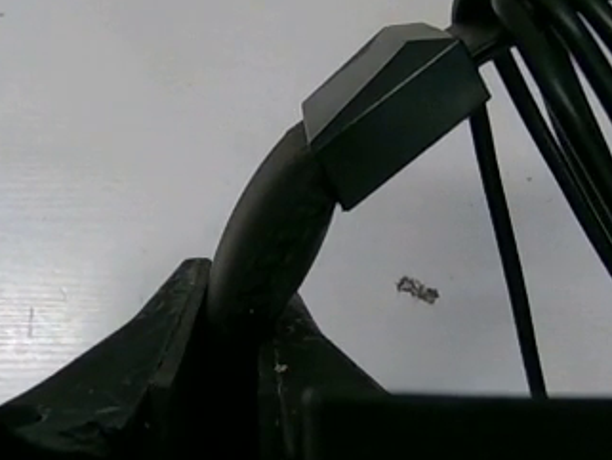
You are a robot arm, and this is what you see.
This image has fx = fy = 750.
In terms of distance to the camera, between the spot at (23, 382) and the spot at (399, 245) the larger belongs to the spot at (399, 245).
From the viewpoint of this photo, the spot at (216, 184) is 46 centimeters away.
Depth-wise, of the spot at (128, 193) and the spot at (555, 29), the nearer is the spot at (555, 29).
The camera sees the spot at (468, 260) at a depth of 50 centimeters.
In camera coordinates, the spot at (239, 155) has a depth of 47 centimeters.
